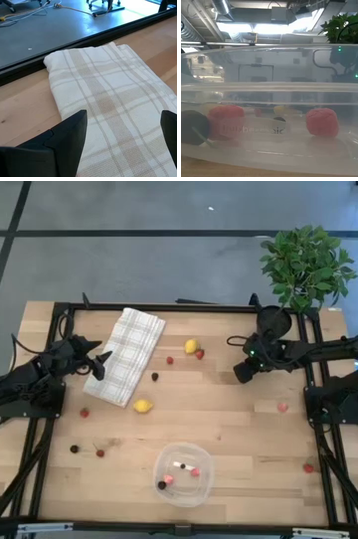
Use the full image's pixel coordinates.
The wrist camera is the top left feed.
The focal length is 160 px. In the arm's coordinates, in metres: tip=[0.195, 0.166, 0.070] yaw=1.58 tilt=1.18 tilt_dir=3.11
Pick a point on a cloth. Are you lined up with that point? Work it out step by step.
Cloth: at (111, 103)
Where the gripper would land if lowered vertically: (110, 165)
Offset right in the picture ~ 0.002 m
Offset up in the picture ~ 0.081 m
Picture right, in the arm's axes = (cos(yaw), sin(yaw)) = (cos(1.58), sin(1.58)) = (-0.009, 1.000)
Picture up, in the arm's axes = (-sin(yaw), cos(yaw)) = (-1.000, -0.009)
Move = offset right * picture right + offset up * picture up = 0.002 * (-0.009, 1.000) + 0.081 * (-1.000, -0.009) = (-0.081, 0.001) m
Target = tip + move = (0.195, 0.166) + (-0.081, 0.001) = (0.114, 0.167) m
Distance to move = sqrt((-0.081)**2 + 0.001**2) = 0.081 m
Lined up (within 0.02 m)? 0.081 >= 0.02, so no
